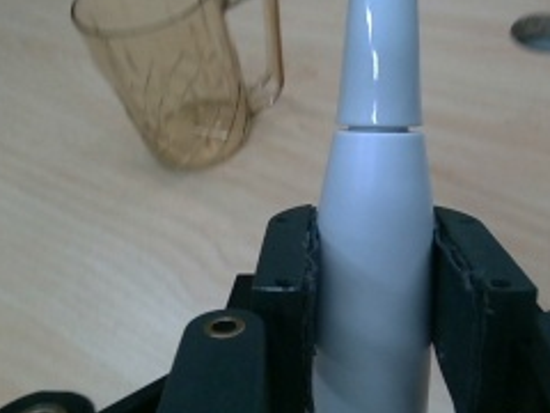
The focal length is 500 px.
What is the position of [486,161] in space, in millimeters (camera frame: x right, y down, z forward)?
(124, -26, 280)

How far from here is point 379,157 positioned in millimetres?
85

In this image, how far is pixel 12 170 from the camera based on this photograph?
355mm

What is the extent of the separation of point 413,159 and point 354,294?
26 millimetres

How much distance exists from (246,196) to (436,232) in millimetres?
213

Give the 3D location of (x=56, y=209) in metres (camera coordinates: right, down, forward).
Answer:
(-0.134, 0.002, 0.322)

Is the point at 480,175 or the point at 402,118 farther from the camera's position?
the point at 480,175

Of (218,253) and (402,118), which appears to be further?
(218,253)

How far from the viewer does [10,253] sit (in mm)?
307

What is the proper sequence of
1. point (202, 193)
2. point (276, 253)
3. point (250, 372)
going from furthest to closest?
point (202, 193)
point (276, 253)
point (250, 372)

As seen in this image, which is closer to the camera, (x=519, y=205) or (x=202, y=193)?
(x=519, y=205)

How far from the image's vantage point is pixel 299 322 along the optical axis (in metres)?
0.07

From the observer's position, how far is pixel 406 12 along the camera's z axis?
0.09 meters

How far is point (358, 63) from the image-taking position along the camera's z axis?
88 mm

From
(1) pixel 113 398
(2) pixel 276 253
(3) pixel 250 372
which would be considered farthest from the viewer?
(1) pixel 113 398

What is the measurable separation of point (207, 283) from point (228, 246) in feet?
0.08

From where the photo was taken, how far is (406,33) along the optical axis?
3.43 inches

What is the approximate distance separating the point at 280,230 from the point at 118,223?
233 millimetres

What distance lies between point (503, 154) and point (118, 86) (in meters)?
0.22

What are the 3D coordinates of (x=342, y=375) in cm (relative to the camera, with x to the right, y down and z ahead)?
(1.2, 3.1, 8.9)

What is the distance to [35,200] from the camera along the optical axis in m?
0.33

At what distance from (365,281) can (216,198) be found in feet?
0.73

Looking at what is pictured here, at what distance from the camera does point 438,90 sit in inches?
12.83
